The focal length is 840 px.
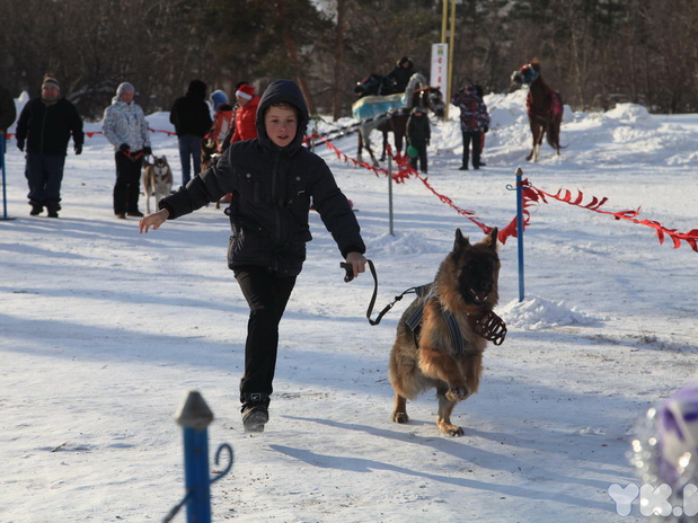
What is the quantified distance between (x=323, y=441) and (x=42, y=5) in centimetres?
3655

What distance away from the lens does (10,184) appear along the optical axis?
1725cm

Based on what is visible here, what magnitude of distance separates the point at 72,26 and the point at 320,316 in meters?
33.1

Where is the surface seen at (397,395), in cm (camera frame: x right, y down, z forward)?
(27, 74, 465)

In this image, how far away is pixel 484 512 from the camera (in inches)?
134

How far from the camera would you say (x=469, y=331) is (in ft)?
14.3

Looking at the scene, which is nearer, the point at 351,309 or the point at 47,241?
the point at 351,309

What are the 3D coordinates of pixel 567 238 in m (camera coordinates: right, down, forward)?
(2.91, -0.31, 11.20)

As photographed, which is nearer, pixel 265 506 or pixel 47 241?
pixel 265 506

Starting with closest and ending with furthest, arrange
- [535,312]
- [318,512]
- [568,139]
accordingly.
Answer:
[318,512], [535,312], [568,139]

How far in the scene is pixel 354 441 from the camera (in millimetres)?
4336

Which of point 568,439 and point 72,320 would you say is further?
point 72,320

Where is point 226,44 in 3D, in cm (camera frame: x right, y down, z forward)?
(-507, -895, 3488)

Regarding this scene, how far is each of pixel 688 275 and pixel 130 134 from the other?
7.78 m

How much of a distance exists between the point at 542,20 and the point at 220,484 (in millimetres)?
48876

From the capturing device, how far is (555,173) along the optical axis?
18301mm

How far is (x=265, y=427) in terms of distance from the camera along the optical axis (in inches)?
178

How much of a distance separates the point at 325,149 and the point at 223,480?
21848 mm

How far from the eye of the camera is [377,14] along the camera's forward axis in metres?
42.5

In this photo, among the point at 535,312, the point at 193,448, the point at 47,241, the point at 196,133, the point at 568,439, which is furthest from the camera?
the point at 196,133

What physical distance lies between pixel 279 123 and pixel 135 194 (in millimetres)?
9211

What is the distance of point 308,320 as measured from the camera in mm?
7201

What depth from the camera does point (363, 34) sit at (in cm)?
4103
